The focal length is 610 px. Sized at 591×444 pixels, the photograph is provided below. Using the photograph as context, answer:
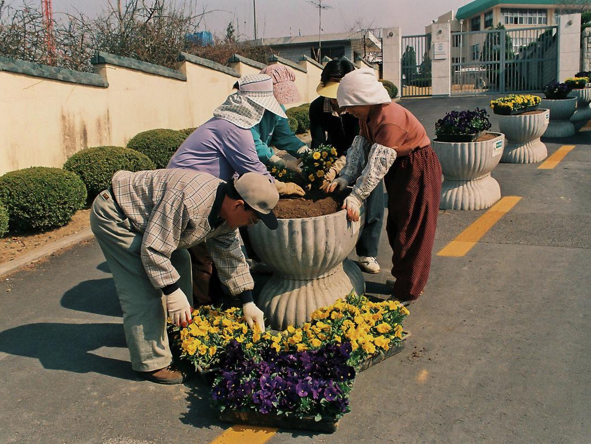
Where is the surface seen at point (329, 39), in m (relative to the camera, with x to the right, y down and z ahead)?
(2.05, -11.04, 36.81)

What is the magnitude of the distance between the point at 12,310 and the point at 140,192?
7.57ft

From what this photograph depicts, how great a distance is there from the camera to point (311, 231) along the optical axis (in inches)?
154

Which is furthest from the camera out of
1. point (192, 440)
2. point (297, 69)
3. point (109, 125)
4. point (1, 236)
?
point (297, 69)

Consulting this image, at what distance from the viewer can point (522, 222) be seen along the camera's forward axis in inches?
260

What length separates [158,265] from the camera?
316 cm

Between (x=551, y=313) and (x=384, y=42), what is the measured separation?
22.2 m

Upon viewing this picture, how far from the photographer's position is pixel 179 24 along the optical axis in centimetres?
1386

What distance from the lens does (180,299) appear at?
327cm

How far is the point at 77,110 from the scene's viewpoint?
29.8 feet

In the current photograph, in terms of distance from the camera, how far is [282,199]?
434 centimetres

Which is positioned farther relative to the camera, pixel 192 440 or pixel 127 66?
pixel 127 66

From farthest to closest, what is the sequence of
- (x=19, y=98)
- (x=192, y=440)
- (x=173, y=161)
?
(x=19, y=98), (x=173, y=161), (x=192, y=440)

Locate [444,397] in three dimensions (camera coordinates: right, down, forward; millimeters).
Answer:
(816, 960, 3347)

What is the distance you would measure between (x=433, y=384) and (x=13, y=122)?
6516 millimetres

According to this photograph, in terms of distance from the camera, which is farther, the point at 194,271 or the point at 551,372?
the point at 194,271

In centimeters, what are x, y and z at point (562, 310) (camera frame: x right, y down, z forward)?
(189, 62, 433)

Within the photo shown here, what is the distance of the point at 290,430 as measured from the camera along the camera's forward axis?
3.14m

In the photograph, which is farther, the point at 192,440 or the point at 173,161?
the point at 173,161

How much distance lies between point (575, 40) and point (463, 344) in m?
23.9

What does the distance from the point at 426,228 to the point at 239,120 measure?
156 centimetres

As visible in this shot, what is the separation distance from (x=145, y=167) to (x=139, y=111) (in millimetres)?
2481

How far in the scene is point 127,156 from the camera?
27.7 feet
